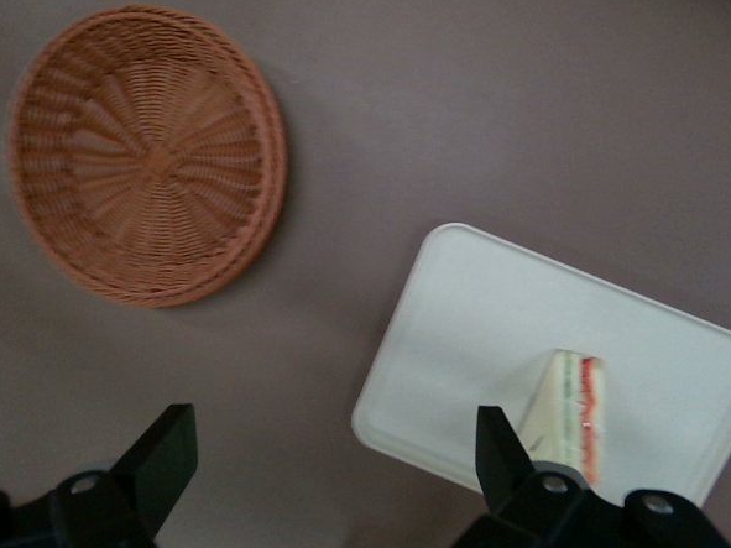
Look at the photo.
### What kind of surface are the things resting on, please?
A plain, smooth greyish-brown surface

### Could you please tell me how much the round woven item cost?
I can't tell its price from the photo.

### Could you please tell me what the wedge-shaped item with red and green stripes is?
A sandwich, possibly a toy one

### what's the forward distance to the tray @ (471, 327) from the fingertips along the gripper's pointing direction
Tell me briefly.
Approx. 34.0 centimeters.

